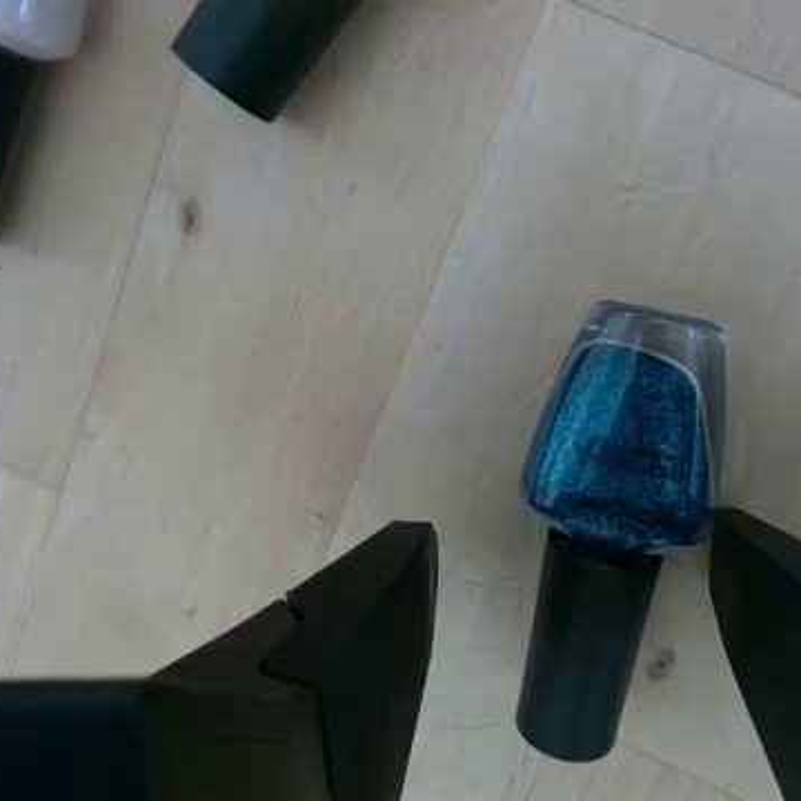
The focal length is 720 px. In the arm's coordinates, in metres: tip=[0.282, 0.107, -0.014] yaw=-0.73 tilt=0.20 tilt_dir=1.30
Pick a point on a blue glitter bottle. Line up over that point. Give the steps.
Blue glitter bottle: at (619, 455)
Spot straight below the gripper: (573, 534)
Gap right in the picture ≈ 0.005 m
Gap up in the picture ≈ 0.017 m
Picture right, in the arm's axes = (cos(yaw), sin(yaw)) = (cos(-0.73), sin(-0.73)) = (0.745, -0.667)
Picture up, in the arm's axes = (-sin(yaw), cos(yaw)) = (0.667, 0.745)
Move = gap right · picture right + gap up · picture up = 0.005 · (0.745, -0.667) + 0.017 · (0.667, 0.745) = (0.015, 0.009) m
New position = tip + move = (0.282, 0.107) + (0.015, 0.009) = (0.297, 0.116) m
Length of the move = √(0.015² + 0.009²) = 0.017 m
Already lined up (within 0.02 m)? 0.017 < 0.02, so yes
